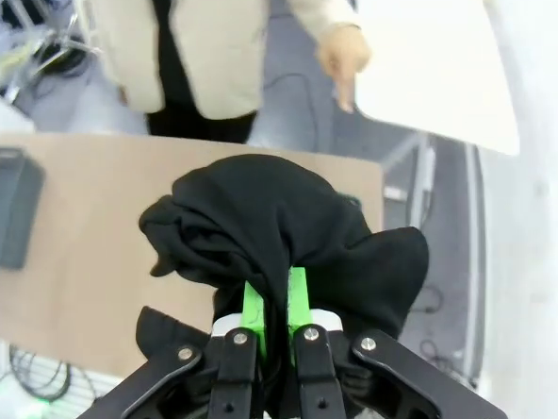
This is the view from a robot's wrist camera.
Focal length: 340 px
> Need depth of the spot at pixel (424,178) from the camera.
Maybe 1.81 meters.
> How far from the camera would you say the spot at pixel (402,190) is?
The camera is 1.81 meters from the spot at pixel (402,190).
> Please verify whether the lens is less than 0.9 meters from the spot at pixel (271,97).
no
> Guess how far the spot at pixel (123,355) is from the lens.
The depth is 0.70 meters.
